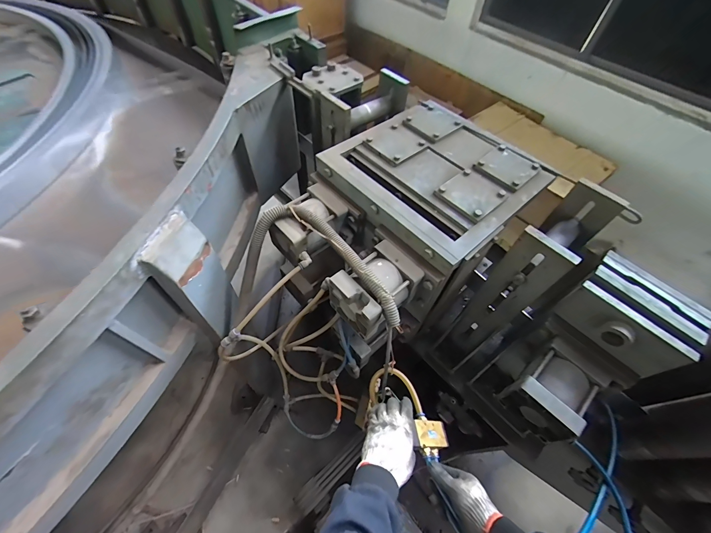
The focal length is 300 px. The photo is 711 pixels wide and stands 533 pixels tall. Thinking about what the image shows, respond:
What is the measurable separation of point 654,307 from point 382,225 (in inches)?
22.82

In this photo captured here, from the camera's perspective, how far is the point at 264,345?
848 millimetres

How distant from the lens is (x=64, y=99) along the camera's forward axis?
1348 millimetres

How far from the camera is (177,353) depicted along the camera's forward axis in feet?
2.580

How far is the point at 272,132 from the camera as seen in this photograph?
103.2cm

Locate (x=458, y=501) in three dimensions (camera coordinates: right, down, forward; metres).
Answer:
(0.171, 0.389, 0.500)

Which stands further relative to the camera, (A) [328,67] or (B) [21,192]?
(B) [21,192]

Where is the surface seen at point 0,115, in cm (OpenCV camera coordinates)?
(-149.7, -63.8, 127.3)

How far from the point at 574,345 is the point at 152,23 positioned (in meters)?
2.400

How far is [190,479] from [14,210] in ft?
4.274

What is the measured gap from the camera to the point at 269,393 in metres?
1.417

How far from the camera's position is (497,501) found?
1.287 metres

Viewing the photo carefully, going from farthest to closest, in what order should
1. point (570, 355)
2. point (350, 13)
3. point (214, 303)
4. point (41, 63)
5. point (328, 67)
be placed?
point (350, 13), point (41, 63), point (328, 67), point (214, 303), point (570, 355)

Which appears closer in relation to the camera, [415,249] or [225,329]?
[415,249]

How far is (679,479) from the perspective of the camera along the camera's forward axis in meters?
0.646

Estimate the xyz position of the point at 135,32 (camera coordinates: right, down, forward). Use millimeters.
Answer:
(-1164, -1236, 1595)

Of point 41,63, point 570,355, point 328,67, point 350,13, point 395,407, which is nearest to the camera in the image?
point 395,407

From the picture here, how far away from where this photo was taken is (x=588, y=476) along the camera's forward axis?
2.449 feet

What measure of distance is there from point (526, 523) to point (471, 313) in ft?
3.349

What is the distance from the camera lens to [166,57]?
5.003 ft

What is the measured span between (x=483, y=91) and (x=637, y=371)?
1.382 meters

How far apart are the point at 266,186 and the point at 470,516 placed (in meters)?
1.080

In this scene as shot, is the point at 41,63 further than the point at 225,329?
Yes
